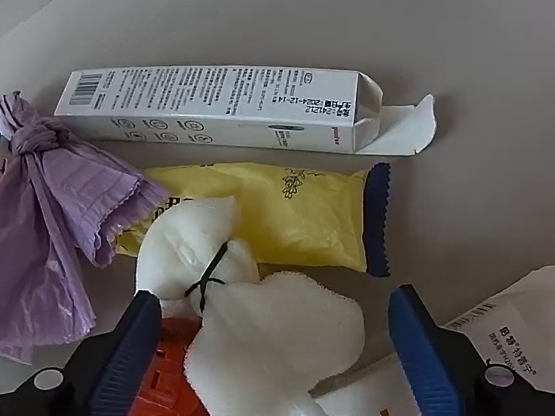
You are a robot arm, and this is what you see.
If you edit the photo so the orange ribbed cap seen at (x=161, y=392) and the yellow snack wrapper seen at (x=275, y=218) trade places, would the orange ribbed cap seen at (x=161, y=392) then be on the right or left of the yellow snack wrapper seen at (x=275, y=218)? Right
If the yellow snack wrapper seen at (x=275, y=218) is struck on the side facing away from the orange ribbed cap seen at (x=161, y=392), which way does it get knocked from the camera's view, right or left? Left
